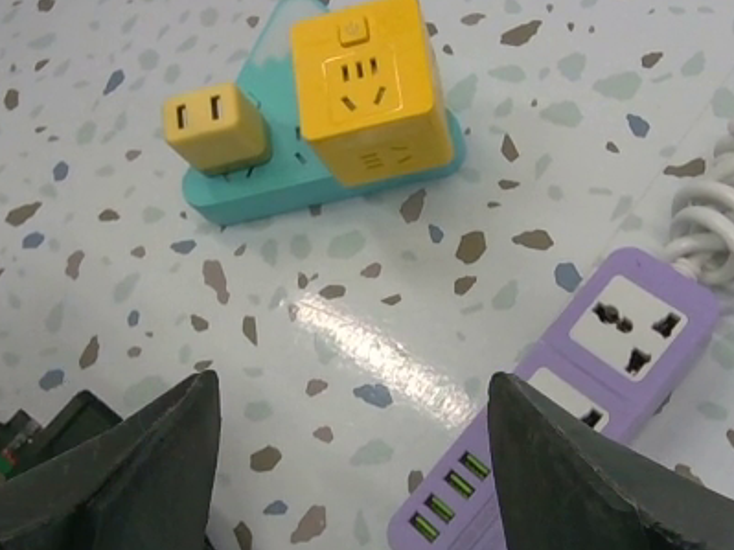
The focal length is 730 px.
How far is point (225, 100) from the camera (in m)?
0.340
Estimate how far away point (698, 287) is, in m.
0.282
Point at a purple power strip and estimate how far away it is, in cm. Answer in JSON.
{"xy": [635, 324], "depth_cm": 28.5}
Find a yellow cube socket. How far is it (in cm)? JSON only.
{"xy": [216, 127], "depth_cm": 33.8}
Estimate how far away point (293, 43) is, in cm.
31.8
